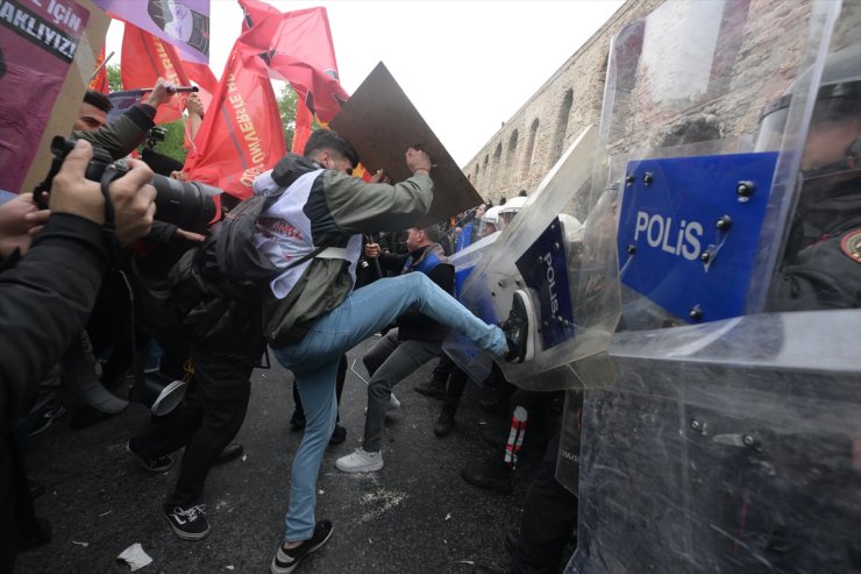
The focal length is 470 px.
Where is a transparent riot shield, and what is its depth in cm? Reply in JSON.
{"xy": [550, 275], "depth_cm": 130.0}
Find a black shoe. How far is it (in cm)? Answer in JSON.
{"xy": [519, 328], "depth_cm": 147.3}
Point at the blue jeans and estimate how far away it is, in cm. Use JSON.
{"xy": [328, 356], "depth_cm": 163.8}
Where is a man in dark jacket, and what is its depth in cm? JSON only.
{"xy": [400, 344], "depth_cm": 259.2}
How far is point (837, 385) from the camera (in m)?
0.692
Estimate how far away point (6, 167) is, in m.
1.434
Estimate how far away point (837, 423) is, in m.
0.706
